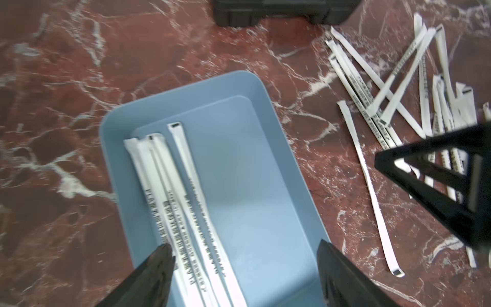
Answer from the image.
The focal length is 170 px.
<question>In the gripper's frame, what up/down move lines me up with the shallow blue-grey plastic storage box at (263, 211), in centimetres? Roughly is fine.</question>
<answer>down: 7 centimetres</answer>
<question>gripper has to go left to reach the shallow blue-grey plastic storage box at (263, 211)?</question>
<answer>no</answer>
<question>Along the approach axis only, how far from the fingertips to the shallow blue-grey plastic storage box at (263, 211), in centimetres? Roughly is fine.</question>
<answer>~10 centimetres</answer>
